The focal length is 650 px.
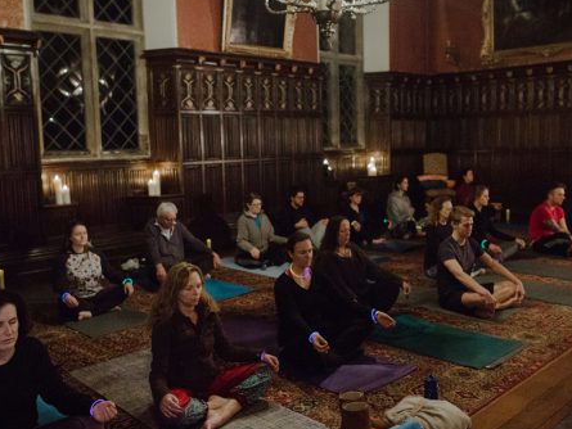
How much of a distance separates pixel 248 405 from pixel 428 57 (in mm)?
10267

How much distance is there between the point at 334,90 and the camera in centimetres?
1170

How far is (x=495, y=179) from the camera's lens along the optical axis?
11905mm

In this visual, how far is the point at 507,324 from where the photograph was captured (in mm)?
5366

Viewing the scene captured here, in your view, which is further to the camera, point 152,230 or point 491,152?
point 491,152

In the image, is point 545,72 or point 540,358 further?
point 545,72

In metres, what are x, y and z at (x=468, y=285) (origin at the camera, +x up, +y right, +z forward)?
(-0.61, 1.57, 5.51)

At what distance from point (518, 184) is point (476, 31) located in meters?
2.97

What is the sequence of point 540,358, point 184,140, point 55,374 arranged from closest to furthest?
1. point 55,374
2. point 540,358
3. point 184,140

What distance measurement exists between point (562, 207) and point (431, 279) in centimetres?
320

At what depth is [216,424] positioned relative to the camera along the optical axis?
11.7ft

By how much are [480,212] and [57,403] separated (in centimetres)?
556

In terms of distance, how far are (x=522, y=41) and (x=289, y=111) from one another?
439 cm

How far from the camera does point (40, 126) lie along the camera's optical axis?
7967 mm

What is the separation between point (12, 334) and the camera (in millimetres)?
2738

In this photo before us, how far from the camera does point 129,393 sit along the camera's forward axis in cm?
421

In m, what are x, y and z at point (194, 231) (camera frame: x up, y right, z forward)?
(-0.24, -1.28, 9.12)

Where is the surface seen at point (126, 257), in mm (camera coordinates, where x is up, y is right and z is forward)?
(-558, -2060, 8448)

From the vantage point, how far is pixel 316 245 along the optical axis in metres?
8.15

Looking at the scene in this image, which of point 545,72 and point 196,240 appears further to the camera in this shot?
point 545,72

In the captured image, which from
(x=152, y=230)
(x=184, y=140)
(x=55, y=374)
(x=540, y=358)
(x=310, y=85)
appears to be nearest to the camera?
(x=55, y=374)

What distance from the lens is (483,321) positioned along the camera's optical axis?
5.45m

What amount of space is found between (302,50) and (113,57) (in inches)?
125
